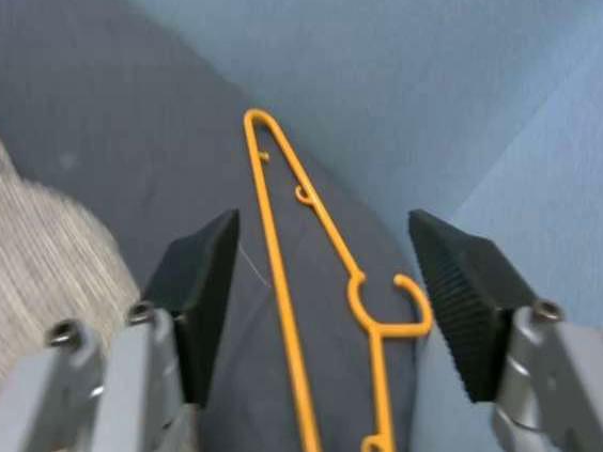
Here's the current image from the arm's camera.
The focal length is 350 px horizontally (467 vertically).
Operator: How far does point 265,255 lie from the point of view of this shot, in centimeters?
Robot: I'd say 34 cm.
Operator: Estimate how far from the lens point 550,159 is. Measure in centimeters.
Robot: I'd say 33 cm.
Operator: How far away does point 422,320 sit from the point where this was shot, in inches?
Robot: Depth: 15 in.
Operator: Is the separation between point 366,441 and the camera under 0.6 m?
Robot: Yes.
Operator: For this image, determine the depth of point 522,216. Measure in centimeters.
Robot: 34 cm or so.
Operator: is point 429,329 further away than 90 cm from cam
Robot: No.
